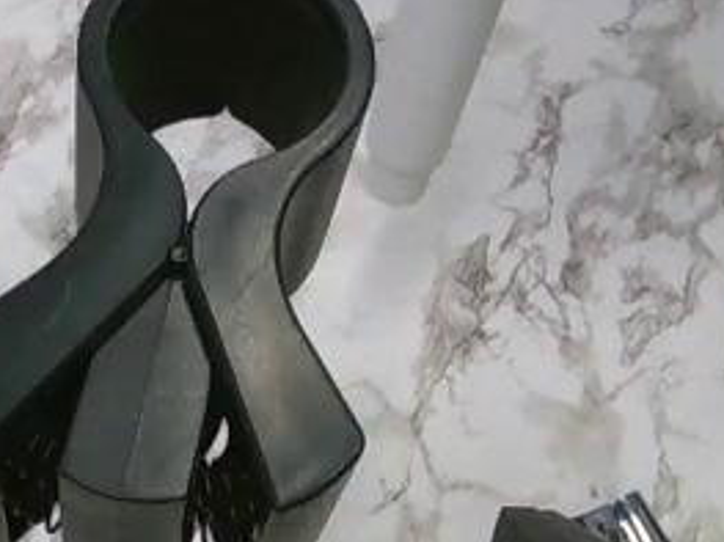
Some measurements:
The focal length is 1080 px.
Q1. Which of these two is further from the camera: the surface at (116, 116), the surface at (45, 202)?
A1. The surface at (45, 202).

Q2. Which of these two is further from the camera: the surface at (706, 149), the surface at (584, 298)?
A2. The surface at (706, 149).

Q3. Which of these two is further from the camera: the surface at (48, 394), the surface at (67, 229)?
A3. The surface at (67, 229).

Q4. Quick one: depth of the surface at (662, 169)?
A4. 668 millimetres.

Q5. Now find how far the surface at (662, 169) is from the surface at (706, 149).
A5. 38 millimetres.

